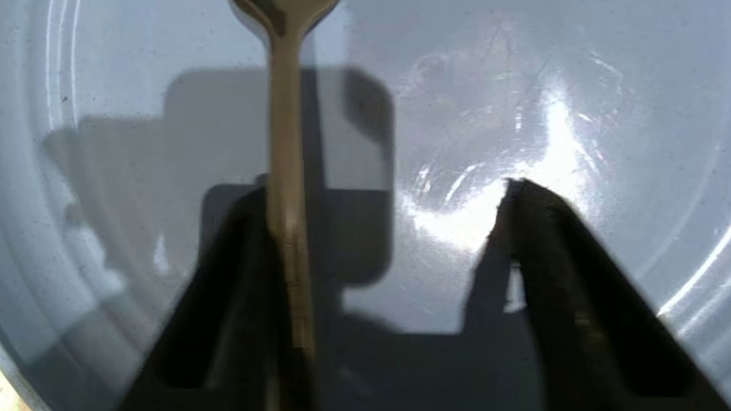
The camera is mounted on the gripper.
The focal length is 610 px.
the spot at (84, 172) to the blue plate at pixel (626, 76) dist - 11.5 centimeters
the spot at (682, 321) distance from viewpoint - 13.0 centimeters
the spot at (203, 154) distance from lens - 13.0 centimeters
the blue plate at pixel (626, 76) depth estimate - 13.0 centimeters
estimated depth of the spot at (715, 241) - 13.1 centimeters
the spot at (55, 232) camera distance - 12.6 centimeters
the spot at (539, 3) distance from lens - 13.0 centimeters
